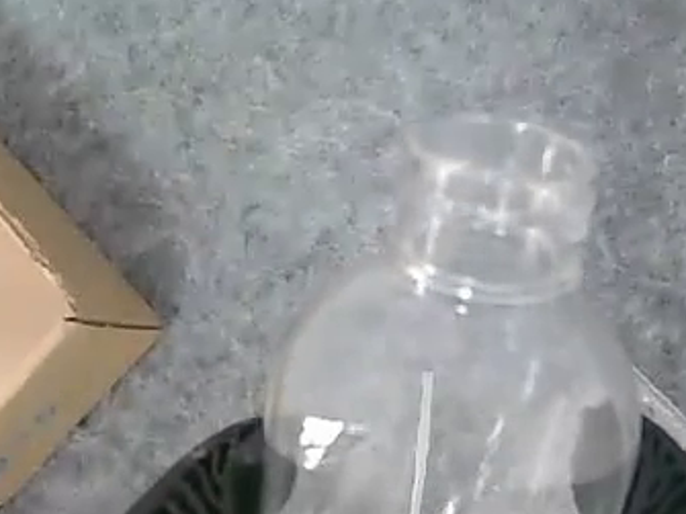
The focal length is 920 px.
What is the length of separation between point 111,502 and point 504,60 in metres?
0.198

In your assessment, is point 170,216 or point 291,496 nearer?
point 291,496

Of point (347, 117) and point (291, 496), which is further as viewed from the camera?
point (347, 117)

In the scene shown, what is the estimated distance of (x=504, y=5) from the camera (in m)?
0.292

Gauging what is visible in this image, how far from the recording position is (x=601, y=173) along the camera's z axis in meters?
0.277

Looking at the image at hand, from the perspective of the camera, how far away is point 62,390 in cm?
29.1

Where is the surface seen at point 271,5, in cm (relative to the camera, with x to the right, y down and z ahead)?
(-2.3, -8.4, 32.0)

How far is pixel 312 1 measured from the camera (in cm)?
31.5

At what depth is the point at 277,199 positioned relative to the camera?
313 mm

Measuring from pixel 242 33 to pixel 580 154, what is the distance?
0.123 m

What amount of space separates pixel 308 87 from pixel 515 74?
69 mm

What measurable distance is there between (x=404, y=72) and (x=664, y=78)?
0.083 meters

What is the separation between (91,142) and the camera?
1.114 feet

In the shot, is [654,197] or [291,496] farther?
[654,197]

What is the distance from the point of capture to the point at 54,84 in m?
0.347

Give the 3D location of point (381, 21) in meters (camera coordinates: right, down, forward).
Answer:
(0.013, -0.077, 0.305)

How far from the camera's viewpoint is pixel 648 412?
0.872 feet
